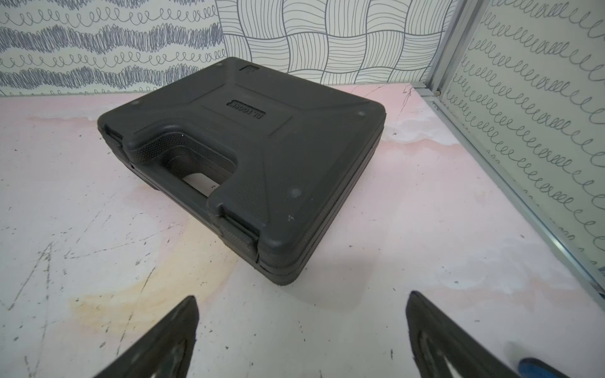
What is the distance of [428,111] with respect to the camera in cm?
32.6

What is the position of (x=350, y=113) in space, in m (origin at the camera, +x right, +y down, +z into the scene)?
(0.049, -0.063, 0.202)

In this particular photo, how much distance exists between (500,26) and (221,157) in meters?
0.43

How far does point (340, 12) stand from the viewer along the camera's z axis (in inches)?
13.37

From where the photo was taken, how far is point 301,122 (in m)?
0.19

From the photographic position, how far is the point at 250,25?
34.1 cm

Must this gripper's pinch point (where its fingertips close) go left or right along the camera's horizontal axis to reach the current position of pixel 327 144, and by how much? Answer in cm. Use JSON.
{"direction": "right", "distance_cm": 2.2}

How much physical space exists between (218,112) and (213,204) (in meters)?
0.10

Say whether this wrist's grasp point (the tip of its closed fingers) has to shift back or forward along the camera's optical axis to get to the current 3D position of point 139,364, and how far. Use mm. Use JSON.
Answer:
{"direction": "back", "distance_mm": 33}

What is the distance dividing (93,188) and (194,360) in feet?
0.68

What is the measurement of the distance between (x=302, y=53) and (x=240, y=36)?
10.6 centimetres

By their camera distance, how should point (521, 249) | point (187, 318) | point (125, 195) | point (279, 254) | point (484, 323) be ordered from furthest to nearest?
point (125, 195) → point (521, 249) → point (484, 323) → point (279, 254) → point (187, 318)

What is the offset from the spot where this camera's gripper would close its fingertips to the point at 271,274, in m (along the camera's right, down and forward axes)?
(-0.020, 0.006, 0.049)

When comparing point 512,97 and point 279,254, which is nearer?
point 279,254

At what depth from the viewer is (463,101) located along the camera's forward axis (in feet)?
1.25

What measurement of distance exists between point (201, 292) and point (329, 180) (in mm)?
127

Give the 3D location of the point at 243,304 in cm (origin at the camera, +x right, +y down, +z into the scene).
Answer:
(-4.2, 8.3, 15.8)

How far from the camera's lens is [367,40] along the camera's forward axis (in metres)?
0.37

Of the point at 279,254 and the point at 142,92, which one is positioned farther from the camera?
the point at 142,92

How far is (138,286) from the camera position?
16.6 cm

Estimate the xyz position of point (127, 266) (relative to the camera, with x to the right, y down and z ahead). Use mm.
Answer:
(-143, 63, 176)

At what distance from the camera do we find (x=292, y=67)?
391 millimetres

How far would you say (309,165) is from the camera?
0.519 ft

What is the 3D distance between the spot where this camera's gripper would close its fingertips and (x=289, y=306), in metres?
0.07

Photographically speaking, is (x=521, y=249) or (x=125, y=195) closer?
(x=521, y=249)

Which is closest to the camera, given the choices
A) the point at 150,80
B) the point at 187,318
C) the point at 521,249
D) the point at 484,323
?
the point at 187,318

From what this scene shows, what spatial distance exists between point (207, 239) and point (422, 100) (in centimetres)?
36.9
